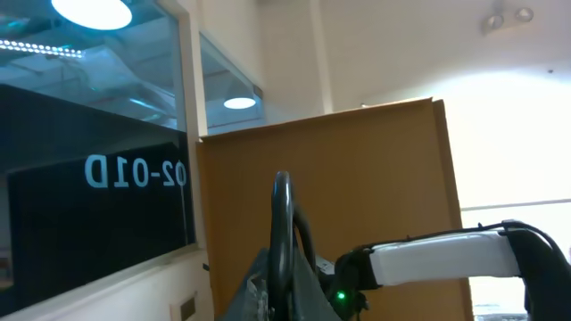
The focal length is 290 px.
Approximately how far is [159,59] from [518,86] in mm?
2563

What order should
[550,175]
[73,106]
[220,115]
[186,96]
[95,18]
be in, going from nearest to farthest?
[73,106] → [95,18] → [186,96] → [220,115] → [550,175]

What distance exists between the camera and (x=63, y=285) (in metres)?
0.614

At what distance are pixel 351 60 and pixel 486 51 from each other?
106.4 centimetres

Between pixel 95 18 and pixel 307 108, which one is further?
pixel 307 108

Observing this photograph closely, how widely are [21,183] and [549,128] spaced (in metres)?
2.977

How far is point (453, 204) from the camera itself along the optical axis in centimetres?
85.7

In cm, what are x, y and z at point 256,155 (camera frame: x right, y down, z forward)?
(-10.7, -2.0, 104.9)

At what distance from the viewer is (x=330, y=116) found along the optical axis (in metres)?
0.964

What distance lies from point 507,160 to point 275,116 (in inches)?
71.70

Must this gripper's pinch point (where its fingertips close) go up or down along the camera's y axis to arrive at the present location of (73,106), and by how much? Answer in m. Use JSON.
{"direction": "up", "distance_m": 0.166}

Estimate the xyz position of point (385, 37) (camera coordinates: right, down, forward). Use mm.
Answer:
(838, -1044, 2422)

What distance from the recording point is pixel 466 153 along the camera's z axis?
7.447 feet

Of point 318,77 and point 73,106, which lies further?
point 318,77

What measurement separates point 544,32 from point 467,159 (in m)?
1.129

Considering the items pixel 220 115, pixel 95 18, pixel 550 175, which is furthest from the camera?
pixel 550 175

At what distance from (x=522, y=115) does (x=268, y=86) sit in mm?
1979

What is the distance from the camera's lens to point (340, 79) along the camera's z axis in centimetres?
246.0

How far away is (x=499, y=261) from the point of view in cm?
36.5

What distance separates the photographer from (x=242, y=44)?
72.96 inches

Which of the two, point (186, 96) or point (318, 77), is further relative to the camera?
point (318, 77)

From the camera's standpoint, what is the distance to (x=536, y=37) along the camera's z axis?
87.63 inches

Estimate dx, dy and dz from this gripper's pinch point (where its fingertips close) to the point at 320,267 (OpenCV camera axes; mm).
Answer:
(62, 153, 414)

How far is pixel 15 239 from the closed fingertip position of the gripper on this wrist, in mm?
688

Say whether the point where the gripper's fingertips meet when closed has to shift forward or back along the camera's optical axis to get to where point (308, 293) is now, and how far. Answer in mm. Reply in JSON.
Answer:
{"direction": "back", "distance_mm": 31}

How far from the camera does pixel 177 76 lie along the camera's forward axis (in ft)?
3.792

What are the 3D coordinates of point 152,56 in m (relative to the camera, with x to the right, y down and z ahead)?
(-0.471, -0.368, 1.013)
